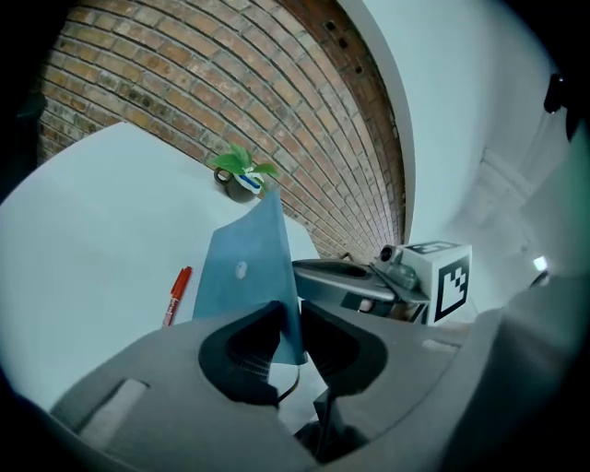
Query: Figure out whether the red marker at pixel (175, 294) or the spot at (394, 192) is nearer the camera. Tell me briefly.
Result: Looks like the red marker at pixel (175, 294).
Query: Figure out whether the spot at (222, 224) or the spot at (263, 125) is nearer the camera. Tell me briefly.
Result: Looks like the spot at (222, 224).
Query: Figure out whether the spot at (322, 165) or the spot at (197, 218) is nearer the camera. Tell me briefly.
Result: Looks like the spot at (197, 218).
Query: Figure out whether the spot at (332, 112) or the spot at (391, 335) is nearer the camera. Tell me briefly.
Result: Looks like the spot at (391, 335).
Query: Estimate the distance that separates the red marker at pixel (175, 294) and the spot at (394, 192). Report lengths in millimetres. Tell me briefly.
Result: Best guess: 1245 mm.
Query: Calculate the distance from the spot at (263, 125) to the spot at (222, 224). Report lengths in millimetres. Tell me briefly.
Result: Close to 383 mm.
